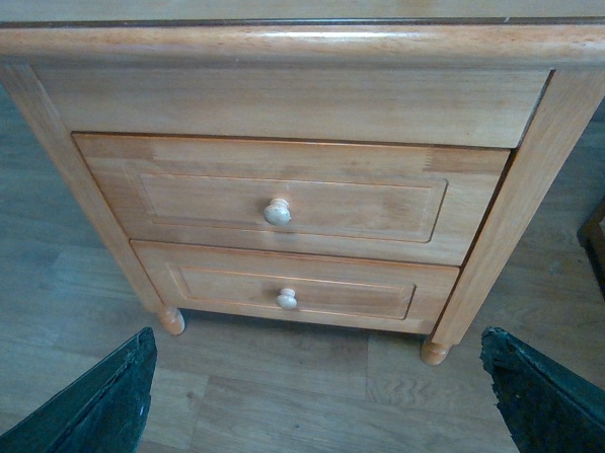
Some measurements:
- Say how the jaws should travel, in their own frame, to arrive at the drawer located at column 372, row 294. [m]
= 0.098 to the right, 0.214 down, 0.307 forward
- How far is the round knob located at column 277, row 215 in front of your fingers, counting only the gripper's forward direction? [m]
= 0.258
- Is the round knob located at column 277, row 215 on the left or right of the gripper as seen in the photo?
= left
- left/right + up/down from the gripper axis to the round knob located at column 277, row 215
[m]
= 0.013 to the left, 0.089 down
